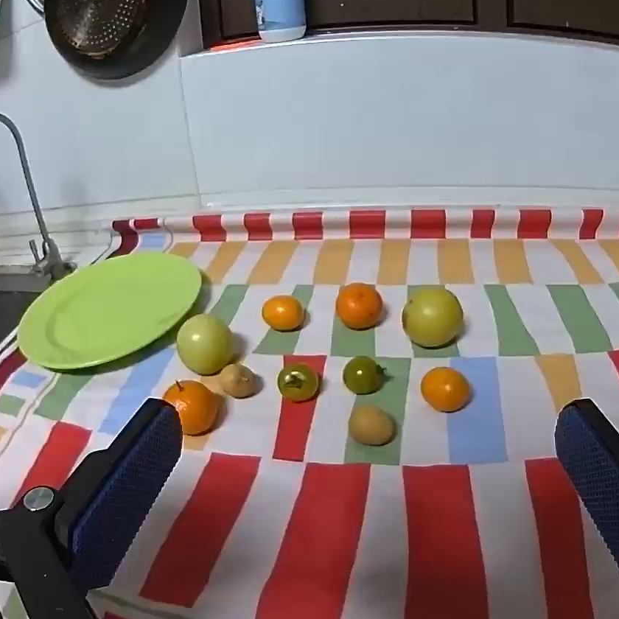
> Exchanging the faucet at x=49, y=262 with the green round fruit at x=434, y=319, does the faucet travel toward the image's right or left side?
right
> Suppose the green round fruit at x=434, y=319 gets flicked horizontally so it crosses the whole picture before leaving. Does it go left or right?
left
> Would `dist(the faucet) > dist(the green round fruit at x=434, y=319)` evaluate to true, with dist measured from the camera?
yes
> Which half of the photo would a careless crop have to discard to lose the green plate at x=123, y=303, left or right?
left
> Suppose a lens blur is added that grows stronger with distance from the camera. Which of the green round fruit at x=434, y=319 or the faucet would be more blurred?
the faucet
